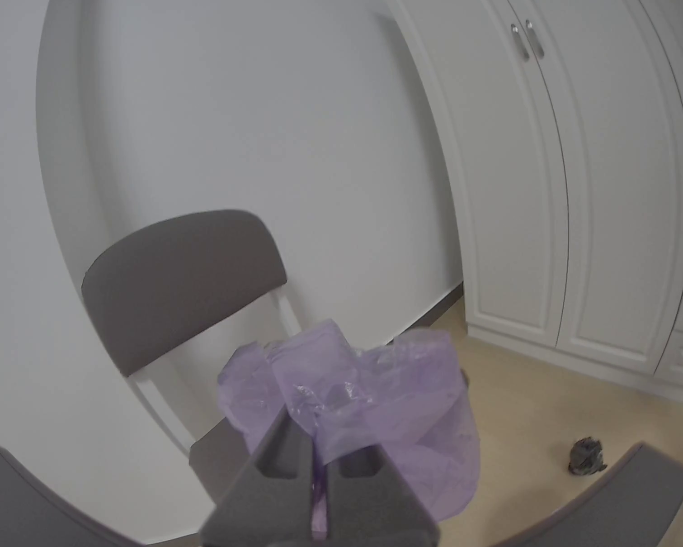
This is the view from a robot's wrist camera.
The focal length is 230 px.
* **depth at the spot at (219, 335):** 61.9 centimetres
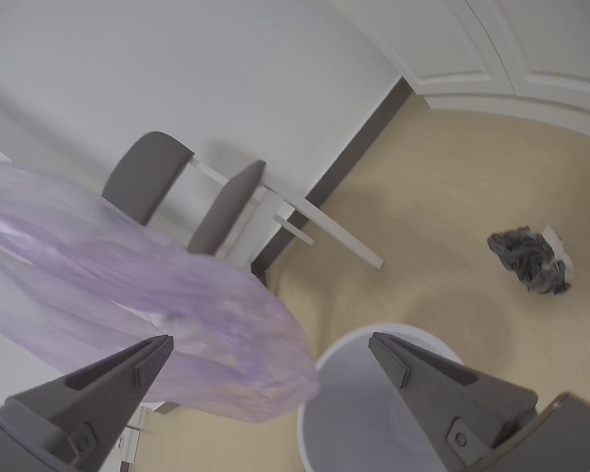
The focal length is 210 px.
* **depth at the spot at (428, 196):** 56.8 centimetres
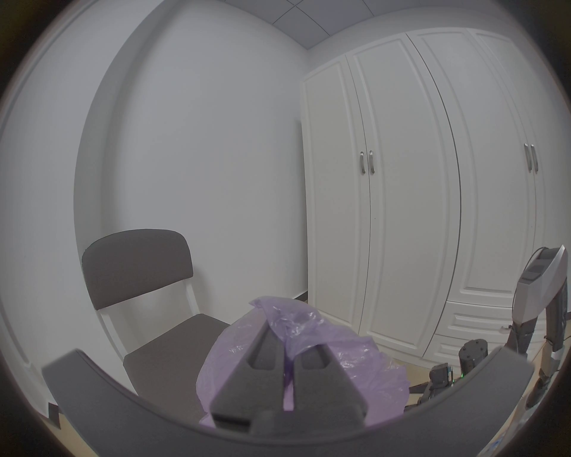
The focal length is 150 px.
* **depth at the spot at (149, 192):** 54.7 centimetres
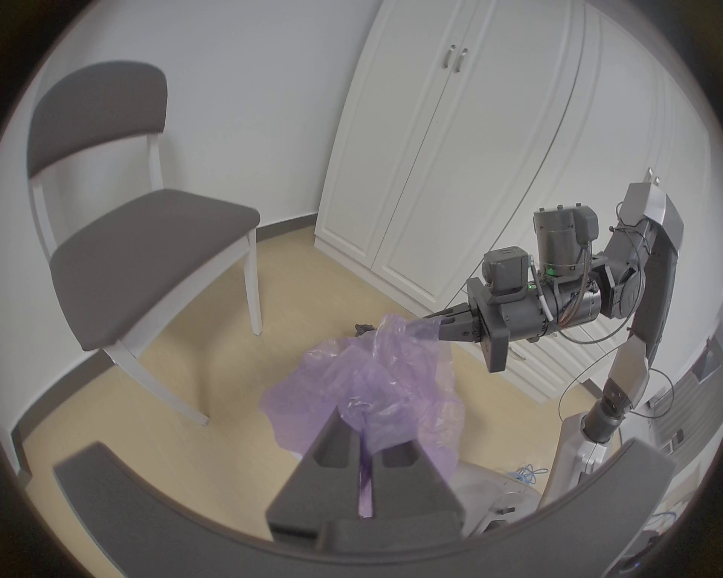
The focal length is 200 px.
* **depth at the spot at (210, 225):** 28.5 centimetres
